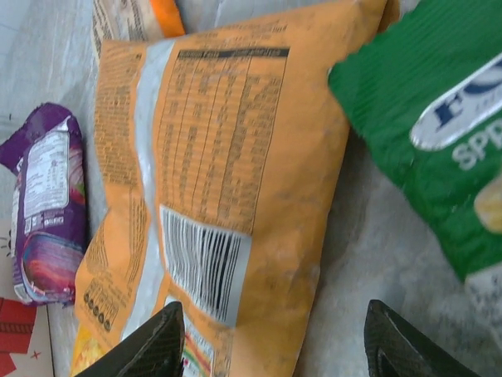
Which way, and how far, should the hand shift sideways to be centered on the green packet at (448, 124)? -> Right by 1.4 in
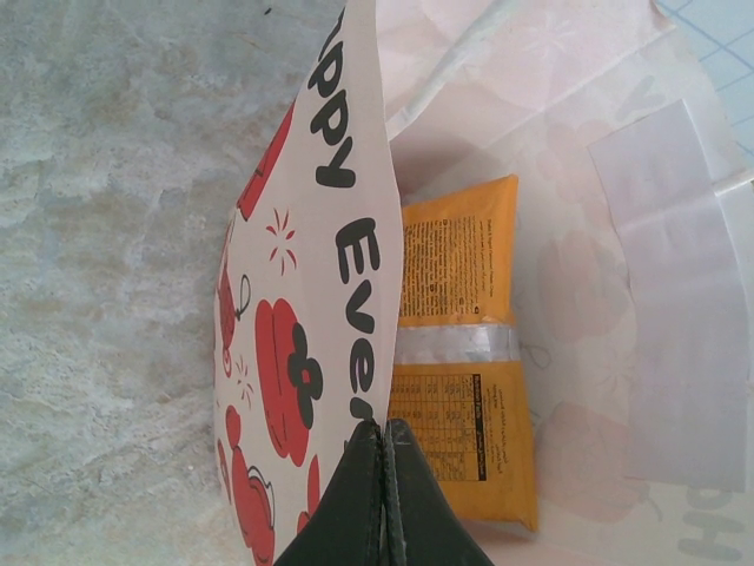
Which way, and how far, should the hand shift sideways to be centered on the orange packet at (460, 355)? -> Right by 1.4 in
